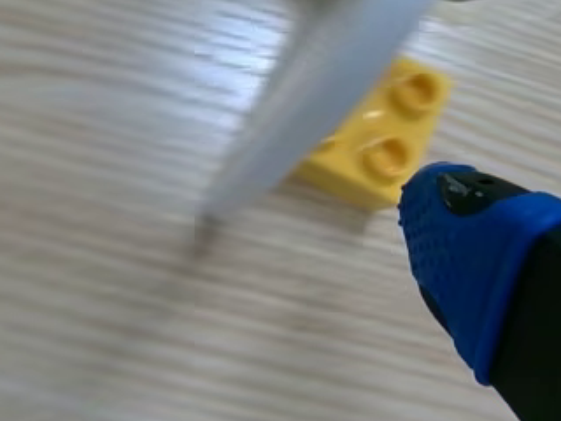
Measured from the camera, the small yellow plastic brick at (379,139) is 15.4 centimeters away.
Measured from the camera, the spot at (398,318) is 17.2 centimeters away.
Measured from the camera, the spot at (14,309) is 15.6 centimeters away.
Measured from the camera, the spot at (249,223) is 16.8 centimeters away.
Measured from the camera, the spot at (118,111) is 16.5 centimeters away.
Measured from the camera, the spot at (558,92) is 18.7 centimeters away.
